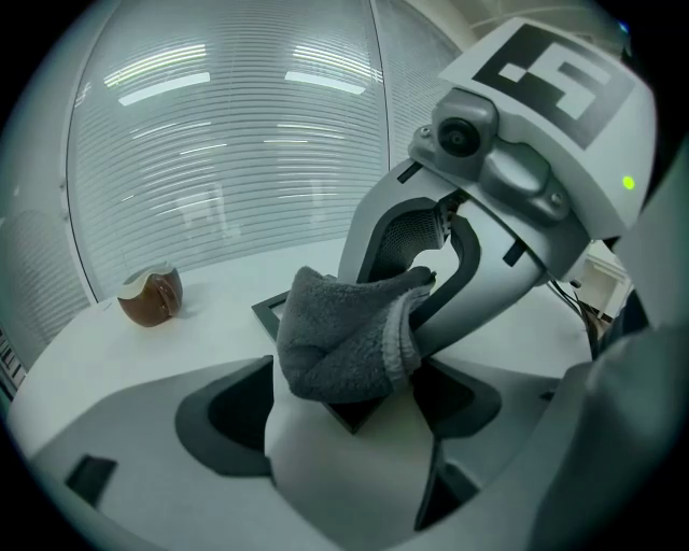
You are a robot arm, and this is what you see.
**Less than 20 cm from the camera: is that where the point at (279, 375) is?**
Yes

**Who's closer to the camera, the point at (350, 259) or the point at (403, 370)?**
The point at (403, 370)

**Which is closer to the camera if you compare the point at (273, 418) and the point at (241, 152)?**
The point at (273, 418)

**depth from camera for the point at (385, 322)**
7.5 cm

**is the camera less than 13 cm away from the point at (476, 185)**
Yes

